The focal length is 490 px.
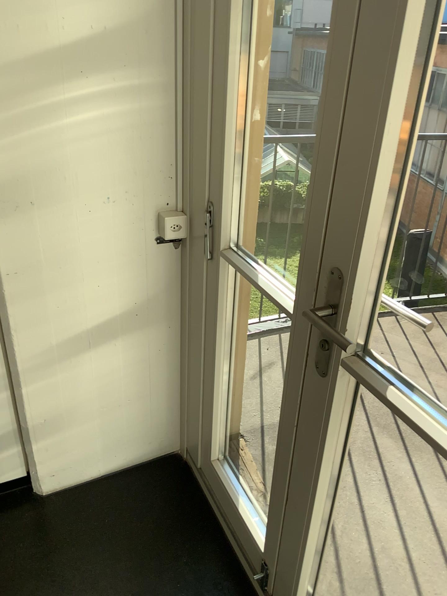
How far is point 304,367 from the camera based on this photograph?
1032 mm

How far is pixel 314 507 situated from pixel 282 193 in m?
0.98

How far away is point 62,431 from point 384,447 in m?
1.25

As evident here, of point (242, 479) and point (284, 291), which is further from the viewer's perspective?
point (242, 479)

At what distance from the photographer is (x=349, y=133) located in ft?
2.57

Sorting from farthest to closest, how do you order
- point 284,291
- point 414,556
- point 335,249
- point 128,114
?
point 414,556 > point 128,114 > point 284,291 > point 335,249

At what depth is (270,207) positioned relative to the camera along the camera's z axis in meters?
1.65

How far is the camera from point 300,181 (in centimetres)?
165

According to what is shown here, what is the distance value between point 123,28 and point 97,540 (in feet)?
4.96

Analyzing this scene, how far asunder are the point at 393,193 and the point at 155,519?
1.38 metres

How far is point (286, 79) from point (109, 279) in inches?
31.5

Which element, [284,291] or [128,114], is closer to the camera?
[284,291]

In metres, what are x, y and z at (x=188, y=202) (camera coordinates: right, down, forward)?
(-0.10, -0.27, 1.43)

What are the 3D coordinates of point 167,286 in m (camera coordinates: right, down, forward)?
(-0.18, -0.03, 1.61)

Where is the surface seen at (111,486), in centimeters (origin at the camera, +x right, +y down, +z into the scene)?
(-41, 69, 180)

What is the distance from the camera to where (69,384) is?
63.3 inches

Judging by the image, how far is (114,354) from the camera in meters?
1.63

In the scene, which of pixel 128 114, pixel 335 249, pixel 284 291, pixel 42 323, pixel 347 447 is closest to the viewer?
pixel 335 249

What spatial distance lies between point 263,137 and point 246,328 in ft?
2.25

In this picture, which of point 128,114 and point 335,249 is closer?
point 335,249

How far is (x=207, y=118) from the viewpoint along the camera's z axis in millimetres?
1240

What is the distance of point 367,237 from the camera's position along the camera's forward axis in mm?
812

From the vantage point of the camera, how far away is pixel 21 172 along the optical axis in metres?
1.26
